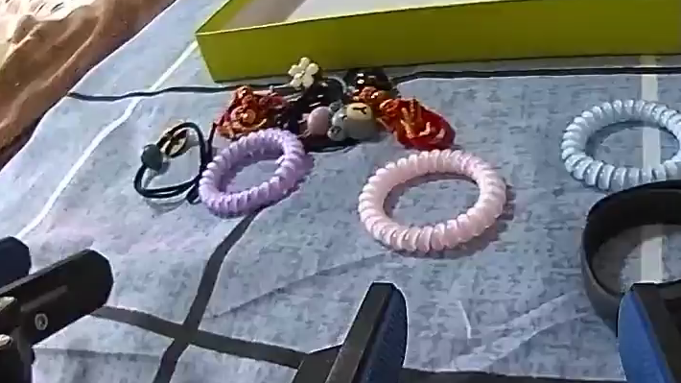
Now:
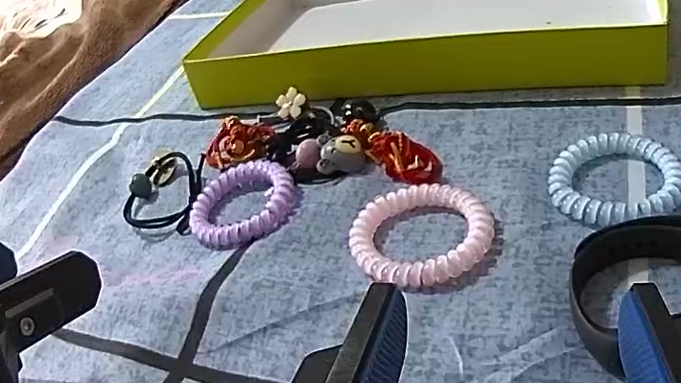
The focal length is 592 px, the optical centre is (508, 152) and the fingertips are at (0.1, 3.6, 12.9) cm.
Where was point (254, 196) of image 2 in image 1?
[265, 164]
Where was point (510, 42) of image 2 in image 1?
[526, 10]
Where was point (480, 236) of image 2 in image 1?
[492, 201]
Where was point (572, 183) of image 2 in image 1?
[585, 149]
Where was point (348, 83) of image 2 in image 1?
[362, 53]
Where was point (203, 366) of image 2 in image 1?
[209, 332]
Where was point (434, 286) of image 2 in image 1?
[444, 251]
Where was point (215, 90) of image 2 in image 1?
[228, 62]
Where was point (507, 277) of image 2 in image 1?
[519, 242]
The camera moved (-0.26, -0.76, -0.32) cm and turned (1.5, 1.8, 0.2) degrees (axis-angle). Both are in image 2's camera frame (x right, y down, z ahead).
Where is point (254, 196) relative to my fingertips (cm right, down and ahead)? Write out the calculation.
Match in image 1: (265, 164)
Lens distortion: too large to triangulate
Estimated depth ≈ 25.7 cm
Right of the camera ≈ -11.8 cm
Down from the camera ≈ 2.0 cm
Offset = (right, down, depth) − fingertips = (-11.8, 2.0, 25.7) − (0.1, 3.6, 12.9) = (-11.9, -1.6, 12.8) cm
Is that point where the fingertips would close? no
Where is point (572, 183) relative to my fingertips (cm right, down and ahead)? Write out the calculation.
Match in image 1: (585, 149)
Lens distortion: small
With the camera's turn undone = (585, 149) rotated by (-1.5, -1.8, -0.2) degrees = (566, 164)
Disparity in y = 164 − 183 = -19 px
Pixels from centre = 164 − 152 = 12 px
Depth = (focal length × move down − pixels from centre × move ahead) / disparity = (592 × (-0.76) − 12 × (-0.32)) / (-19) = (-449.92 − (-3.84)) / (-19) = -446.08 / (-19) = 23.5 cm
Right of the camera = (x − centre x) × depth / focal length = (572 − 508) × 23.5 / 592 = 2.5 cm
Down from the camera = (y − centre y) × depth / focal length = (183 − 152) × 23.5 / 592 = 1.2 cm
Offset = (right, down, depth) − fingertips = (2.5, 1.2, 23.5) − (0.1, 3.6, 12.9) = (2.4, -2.4, 10.6) cm
Is that point where the fingertips would close? no
